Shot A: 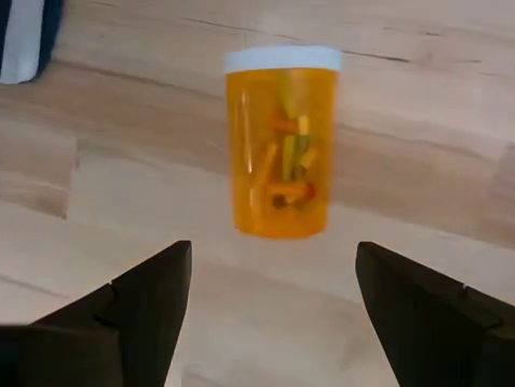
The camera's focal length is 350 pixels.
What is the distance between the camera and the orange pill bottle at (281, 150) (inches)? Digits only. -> 6
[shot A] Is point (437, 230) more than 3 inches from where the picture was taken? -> Yes.
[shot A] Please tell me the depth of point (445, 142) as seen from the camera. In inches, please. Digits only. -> 6
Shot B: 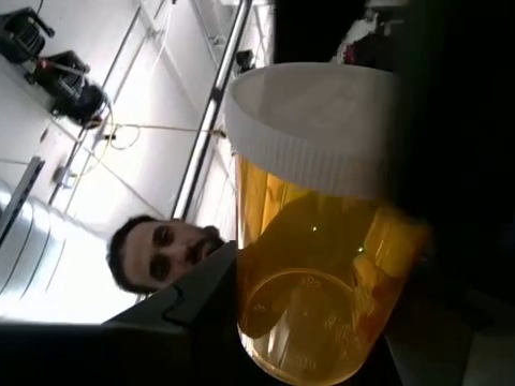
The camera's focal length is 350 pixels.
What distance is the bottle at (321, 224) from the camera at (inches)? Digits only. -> 3
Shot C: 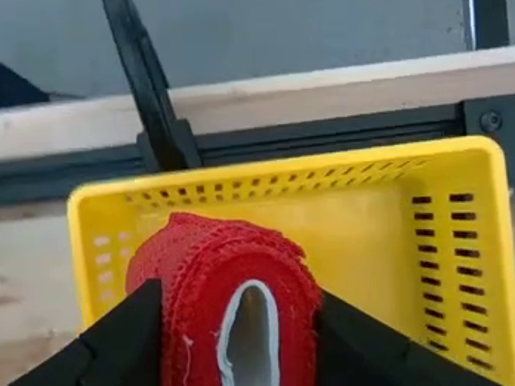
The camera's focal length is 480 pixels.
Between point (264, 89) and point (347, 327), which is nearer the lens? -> point (347, 327)
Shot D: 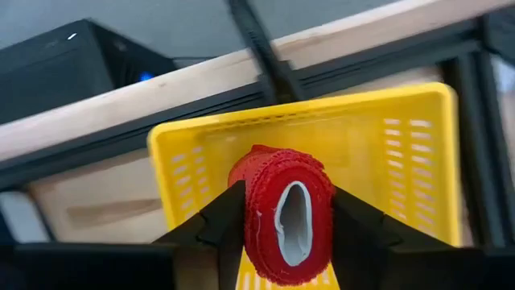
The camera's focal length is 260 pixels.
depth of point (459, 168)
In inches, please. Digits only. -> 7
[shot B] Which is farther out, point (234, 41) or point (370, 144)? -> point (234, 41)
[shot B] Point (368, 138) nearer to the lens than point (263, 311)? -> Yes.
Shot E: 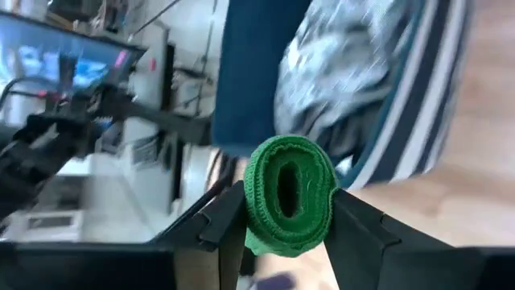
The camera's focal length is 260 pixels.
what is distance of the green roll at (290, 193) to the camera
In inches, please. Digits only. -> 4
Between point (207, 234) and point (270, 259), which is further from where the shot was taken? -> point (270, 259)
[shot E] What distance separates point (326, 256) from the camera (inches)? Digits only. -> 21
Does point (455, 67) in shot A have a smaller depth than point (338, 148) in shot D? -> Yes.
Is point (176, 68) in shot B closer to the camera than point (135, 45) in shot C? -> No.
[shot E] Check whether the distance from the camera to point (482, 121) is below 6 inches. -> No.
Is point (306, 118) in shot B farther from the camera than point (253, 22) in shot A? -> No.
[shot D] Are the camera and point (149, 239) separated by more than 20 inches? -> No.
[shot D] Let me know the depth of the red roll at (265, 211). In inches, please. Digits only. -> 3
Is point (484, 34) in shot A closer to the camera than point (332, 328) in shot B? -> No.
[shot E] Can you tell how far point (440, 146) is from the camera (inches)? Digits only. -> 15
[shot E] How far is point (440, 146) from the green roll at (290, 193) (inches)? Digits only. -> 15
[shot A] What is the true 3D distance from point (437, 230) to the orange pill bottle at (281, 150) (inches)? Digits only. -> 3
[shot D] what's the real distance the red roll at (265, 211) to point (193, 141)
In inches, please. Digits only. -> 4
